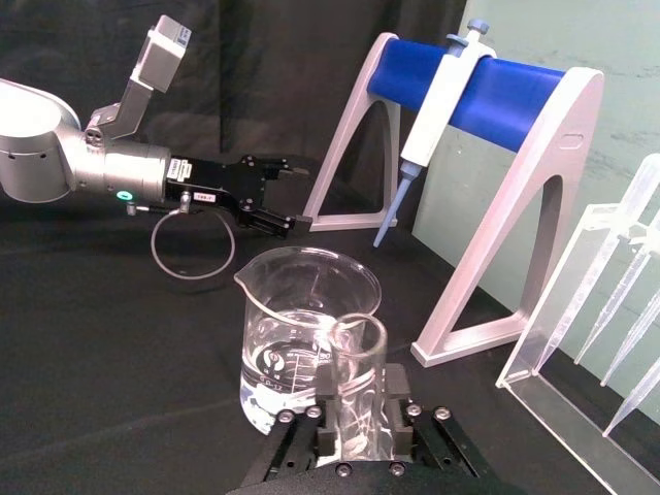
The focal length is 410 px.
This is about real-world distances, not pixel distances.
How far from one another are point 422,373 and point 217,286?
0.234m

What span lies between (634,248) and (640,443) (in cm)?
20.3

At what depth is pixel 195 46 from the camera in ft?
2.363

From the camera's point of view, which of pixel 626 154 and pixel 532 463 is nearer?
pixel 532 463

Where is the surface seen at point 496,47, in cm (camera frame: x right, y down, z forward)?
(33.5, -40.1, 80.6)

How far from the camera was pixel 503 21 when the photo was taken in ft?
2.579

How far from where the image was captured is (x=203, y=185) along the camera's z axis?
400 mm

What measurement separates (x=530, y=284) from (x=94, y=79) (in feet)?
2.411

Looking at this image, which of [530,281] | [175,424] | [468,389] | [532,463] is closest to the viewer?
[175,424]

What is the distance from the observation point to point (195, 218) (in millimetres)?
567

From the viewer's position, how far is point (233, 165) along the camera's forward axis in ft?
1.426

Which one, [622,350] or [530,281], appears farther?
[530,281]

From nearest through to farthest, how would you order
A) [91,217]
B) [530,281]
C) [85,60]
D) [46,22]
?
[530,281], [91,217], [46,22], [85,60]

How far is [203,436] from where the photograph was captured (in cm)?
29.3

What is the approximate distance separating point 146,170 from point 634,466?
1.614 feet

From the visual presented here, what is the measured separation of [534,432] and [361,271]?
0.214 metres

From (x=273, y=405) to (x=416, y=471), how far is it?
194mm

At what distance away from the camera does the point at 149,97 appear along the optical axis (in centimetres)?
32.6

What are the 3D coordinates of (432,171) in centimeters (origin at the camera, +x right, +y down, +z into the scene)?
(25.4, -18.9, 99.8)

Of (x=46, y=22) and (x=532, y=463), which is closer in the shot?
(x=532, y=463)

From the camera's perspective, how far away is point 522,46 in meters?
0.760

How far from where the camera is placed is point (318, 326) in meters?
0.238

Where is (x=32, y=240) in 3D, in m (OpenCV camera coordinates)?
(-0.339, -0.009, 0.459)
